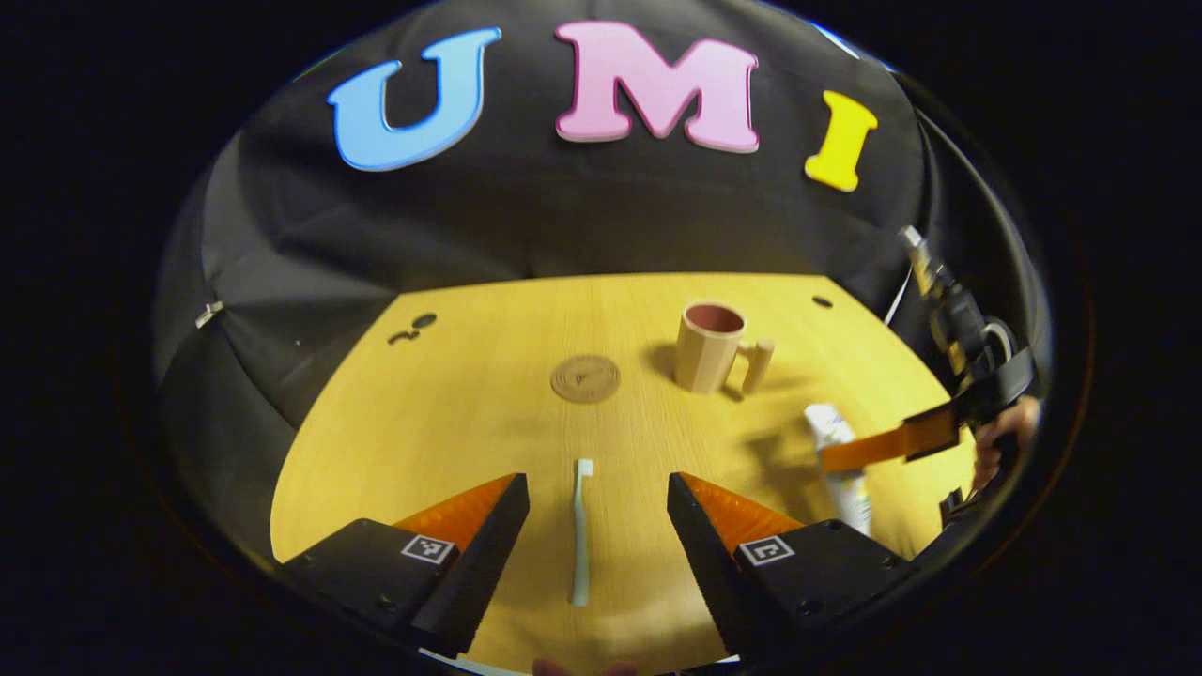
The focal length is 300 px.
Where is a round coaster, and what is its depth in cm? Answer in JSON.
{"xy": [585, 378], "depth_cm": 40.4}
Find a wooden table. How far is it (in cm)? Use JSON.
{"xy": [451, 413], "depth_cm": 34.5}
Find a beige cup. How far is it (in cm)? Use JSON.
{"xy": [706, 347], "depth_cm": 31.4}
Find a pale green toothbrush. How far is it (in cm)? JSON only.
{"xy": [579, 530], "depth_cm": 22.7}
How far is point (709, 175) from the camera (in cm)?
43.8
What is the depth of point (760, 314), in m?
0.525
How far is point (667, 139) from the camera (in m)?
0.383
